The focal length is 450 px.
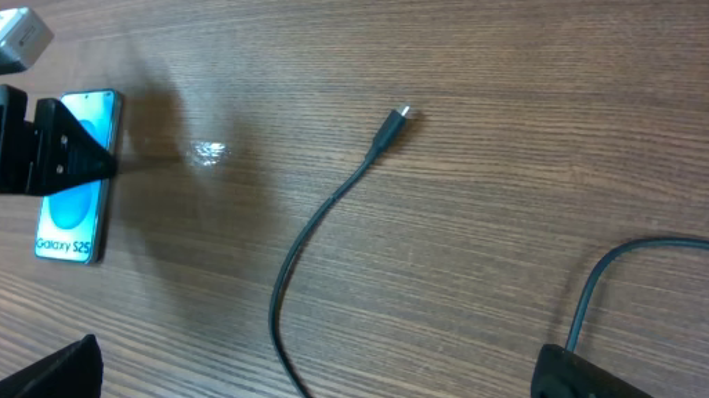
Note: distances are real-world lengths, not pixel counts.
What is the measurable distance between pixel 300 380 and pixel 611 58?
25.3 centimetres

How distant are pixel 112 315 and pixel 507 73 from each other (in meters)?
0.321

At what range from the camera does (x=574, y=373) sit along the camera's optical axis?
8.4 cm

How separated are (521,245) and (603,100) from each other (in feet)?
0.288

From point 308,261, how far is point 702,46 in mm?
238

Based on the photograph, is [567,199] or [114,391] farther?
[114,391]

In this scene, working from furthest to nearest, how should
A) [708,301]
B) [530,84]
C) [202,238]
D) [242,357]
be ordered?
[202,238] > [242,357] > [530,84] > [708,301]

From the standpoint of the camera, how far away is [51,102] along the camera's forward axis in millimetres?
277

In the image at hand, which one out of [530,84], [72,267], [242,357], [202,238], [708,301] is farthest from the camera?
[72,267]

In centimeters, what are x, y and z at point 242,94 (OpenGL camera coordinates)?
(-8.2, 7.6, -32.2)

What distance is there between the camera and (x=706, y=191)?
0.742ft

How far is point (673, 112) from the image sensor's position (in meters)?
0.236

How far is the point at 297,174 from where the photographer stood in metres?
0.296

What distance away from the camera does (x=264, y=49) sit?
0.323m

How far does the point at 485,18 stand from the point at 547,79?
0.176ft

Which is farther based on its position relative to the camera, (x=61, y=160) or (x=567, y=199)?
(x=61, y=160)

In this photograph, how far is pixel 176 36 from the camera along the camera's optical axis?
1.159ft

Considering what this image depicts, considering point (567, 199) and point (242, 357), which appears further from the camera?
point (242, 357)

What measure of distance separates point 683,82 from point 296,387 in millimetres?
266

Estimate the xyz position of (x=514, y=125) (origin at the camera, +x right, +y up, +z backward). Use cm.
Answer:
(8.9, 4.1, -25.9)

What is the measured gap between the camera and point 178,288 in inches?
12.22

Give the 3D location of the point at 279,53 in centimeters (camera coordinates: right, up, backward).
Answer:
(-5.4, 10.4, -31.8)

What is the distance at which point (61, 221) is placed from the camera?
1.132 ft
